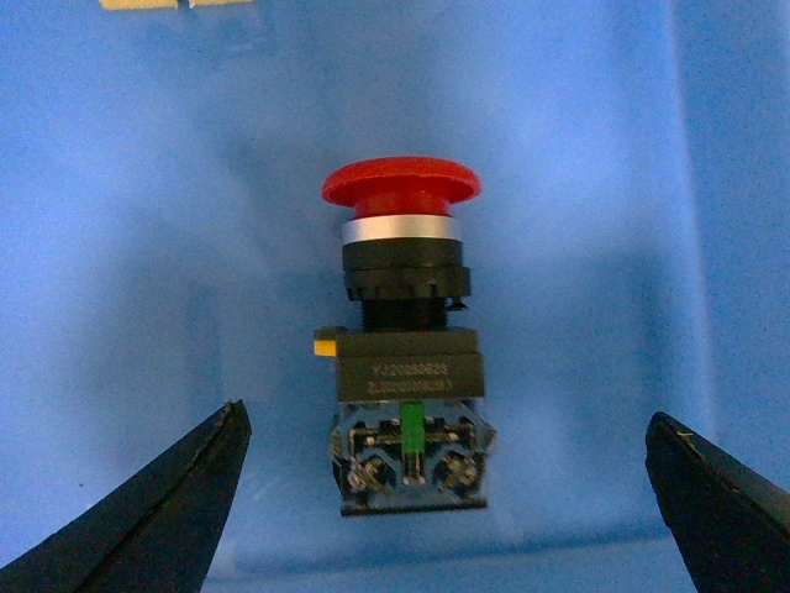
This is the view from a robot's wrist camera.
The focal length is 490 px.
fingertip-to-button at (405, 358) lateral offset - Left 0.6 cm.
the button at (405, 358) offset from the fingertips along pointing direction - 1.2 cm.
fingers-to-button at (405, 358) vertical offset, tool frame - Up 0.4 cm.
